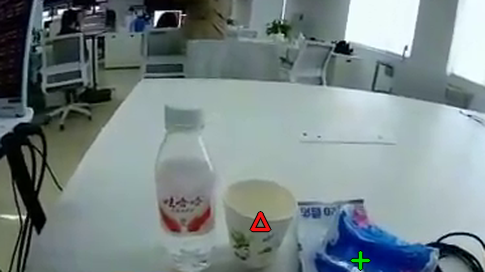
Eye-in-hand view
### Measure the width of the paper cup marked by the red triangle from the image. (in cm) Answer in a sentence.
The real width of the paper cup marked by the red triangle is roughly 6.4 cm.

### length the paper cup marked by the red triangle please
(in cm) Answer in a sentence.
Based on the photo, the length of the paper cup marked by the red triangle is estimated at 9.5 cm.

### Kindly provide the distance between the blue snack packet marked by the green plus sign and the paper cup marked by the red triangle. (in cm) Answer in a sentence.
As the crow flies, the blue snack packet marked by the green plus sign to the paper cup marked by the red triangle is 13.2 cm.

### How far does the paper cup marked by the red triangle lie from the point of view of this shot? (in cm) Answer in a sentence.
The z-distance from the camera to the paper cup marked by the red triangle is 24.7 cm.

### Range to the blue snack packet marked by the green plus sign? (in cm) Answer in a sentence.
Measured from the camera, the blue snack packet marked by the green plus sign is 28.9 cm away.

